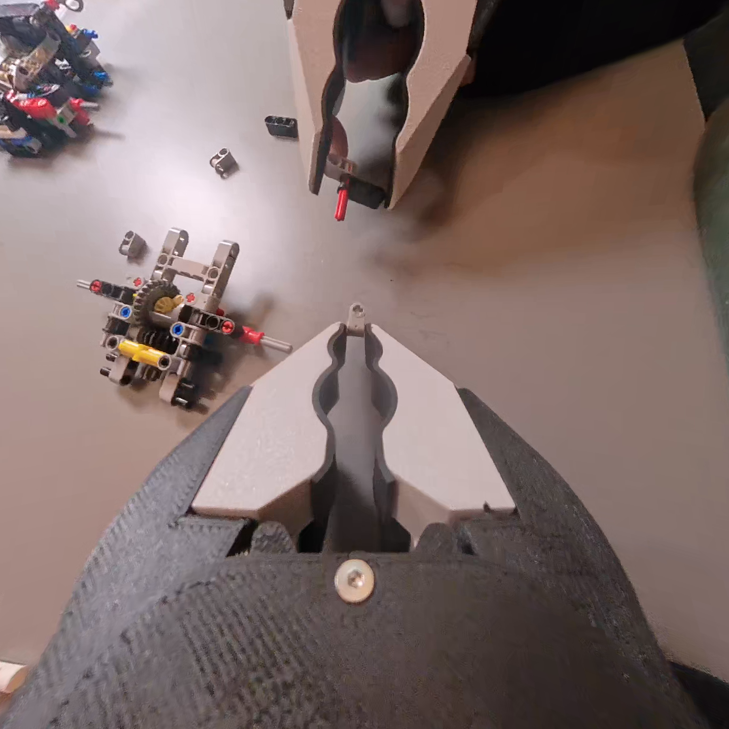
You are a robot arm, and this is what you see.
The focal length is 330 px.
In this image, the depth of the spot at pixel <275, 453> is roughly 7.6 centimetres.
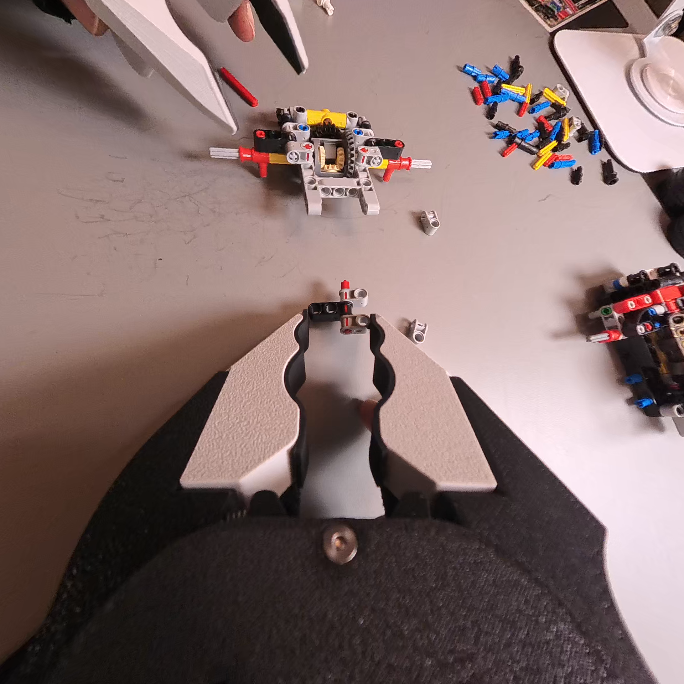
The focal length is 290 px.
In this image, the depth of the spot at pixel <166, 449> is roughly 6.9 centimetres.
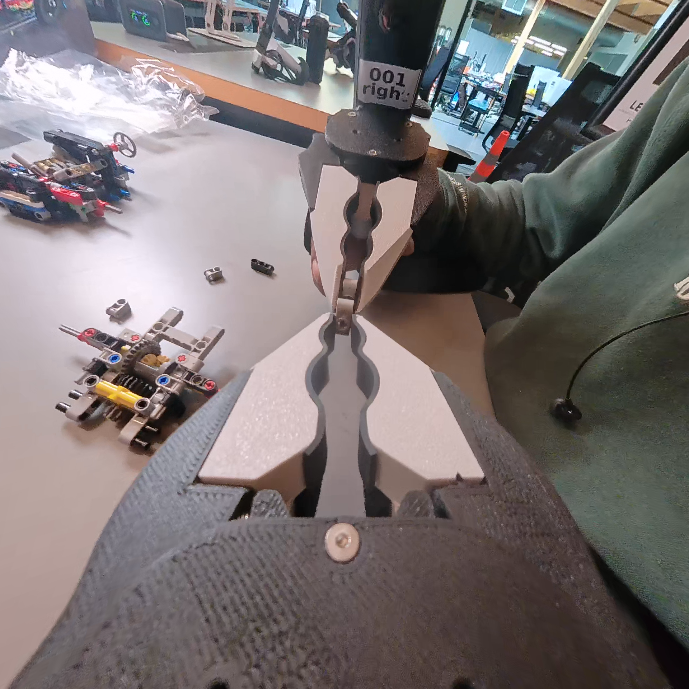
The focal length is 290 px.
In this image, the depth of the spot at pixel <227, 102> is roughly 53.5 centimetres.
